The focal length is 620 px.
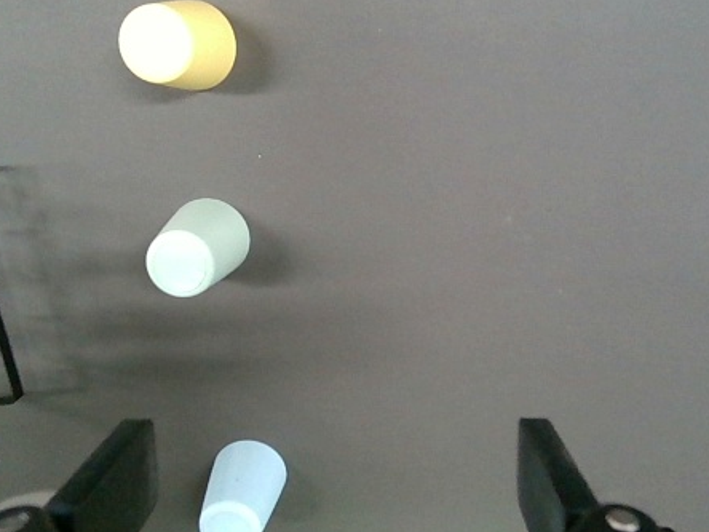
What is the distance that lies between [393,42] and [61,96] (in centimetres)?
29.9

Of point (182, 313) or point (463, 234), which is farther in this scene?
point (182, 313)

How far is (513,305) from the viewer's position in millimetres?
584

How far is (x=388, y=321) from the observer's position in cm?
59.6

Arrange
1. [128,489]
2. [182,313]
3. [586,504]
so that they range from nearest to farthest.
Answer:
1. [586,504]
2. [128,489]
3. [182,313]

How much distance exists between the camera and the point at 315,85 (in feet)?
1.737

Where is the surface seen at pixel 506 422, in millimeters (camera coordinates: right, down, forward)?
(152, 155, 623)

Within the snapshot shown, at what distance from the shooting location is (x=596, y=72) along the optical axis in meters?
0.513

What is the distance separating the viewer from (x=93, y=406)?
642 millimetres

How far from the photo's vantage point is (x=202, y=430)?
64.4cm

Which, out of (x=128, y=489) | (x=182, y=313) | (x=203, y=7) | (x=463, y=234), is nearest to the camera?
(x=128, y=489)

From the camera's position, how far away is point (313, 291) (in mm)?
590

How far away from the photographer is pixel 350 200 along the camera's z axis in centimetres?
56.0

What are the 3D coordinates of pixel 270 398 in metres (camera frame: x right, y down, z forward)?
(-0.083, 0.131, 0.629)

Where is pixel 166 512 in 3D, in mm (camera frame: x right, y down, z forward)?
(-200, 261, 678)

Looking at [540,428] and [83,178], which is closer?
[540,428]

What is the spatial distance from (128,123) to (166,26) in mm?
138

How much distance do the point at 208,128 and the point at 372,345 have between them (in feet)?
0.837

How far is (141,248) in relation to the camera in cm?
58.5

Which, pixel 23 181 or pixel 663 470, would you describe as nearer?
pixel 23 181

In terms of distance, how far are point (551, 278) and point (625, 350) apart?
0.105 meters

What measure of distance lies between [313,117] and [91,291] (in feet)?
0.902

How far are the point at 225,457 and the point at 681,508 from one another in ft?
1.538
